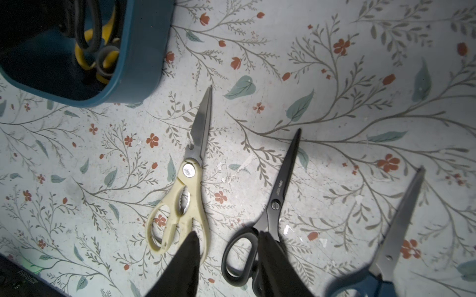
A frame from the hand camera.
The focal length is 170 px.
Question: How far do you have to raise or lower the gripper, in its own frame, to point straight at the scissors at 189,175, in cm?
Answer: 2.3 down

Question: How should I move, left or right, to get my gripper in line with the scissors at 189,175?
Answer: left

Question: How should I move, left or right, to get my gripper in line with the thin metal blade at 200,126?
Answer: left

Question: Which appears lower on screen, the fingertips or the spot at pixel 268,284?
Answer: the spot at pixel 268,284

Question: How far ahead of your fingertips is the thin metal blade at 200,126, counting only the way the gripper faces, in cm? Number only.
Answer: 11.1

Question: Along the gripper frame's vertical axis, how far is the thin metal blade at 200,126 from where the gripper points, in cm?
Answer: 2.3 up

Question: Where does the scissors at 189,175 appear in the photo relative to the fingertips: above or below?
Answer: above

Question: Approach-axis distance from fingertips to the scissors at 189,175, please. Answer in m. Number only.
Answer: 0.089

